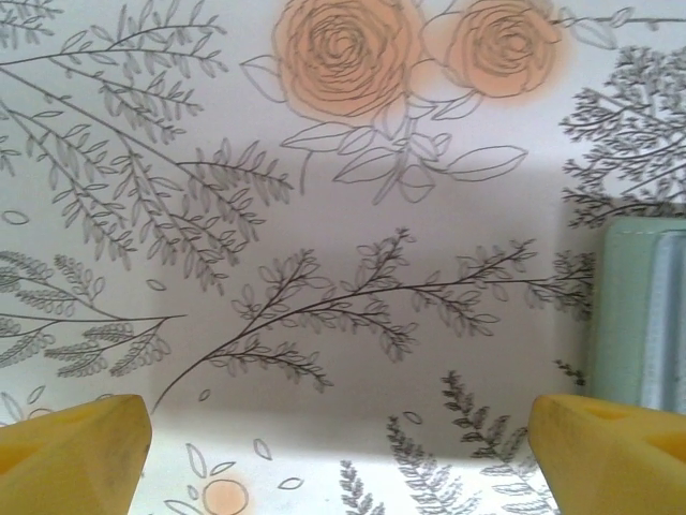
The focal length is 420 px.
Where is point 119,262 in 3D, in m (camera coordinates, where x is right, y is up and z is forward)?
(-0.065, -0.001, 0.119)

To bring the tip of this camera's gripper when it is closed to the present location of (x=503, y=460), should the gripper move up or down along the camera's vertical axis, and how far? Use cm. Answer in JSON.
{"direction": "down", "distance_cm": 2.0}

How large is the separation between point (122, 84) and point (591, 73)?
12.7 centimetres

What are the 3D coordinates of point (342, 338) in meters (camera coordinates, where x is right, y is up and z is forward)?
(-0.001, -0.022, 0.114)

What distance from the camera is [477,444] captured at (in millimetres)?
111

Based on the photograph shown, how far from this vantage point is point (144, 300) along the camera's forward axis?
118 mm

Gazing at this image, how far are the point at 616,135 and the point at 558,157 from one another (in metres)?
0.015

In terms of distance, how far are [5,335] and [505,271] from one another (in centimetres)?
14.4

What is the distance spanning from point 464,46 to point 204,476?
0.453 feet

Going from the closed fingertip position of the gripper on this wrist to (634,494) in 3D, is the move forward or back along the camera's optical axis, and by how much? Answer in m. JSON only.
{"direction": "back", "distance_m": 0.026}

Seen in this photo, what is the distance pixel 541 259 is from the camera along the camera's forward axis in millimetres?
109

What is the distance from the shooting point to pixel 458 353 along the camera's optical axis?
11.1 centimetres

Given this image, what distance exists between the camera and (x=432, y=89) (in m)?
0.110

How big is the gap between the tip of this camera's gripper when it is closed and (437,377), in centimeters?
2.9

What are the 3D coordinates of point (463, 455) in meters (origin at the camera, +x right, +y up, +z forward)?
(0.031, -0.053, 0.111)

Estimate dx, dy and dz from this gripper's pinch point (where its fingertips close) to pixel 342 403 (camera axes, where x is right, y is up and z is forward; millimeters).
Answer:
(-3, -5, 20)

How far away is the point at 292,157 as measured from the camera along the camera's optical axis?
0.373ft

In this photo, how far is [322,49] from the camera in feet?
0.369

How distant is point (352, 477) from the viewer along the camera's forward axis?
0.374 feet

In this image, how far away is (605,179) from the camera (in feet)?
0.351

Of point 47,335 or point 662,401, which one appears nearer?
point 662,401

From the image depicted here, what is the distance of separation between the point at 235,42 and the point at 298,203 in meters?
0.048

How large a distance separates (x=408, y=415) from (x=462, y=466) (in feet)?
0.064

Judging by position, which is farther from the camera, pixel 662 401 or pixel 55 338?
pixel 55 338
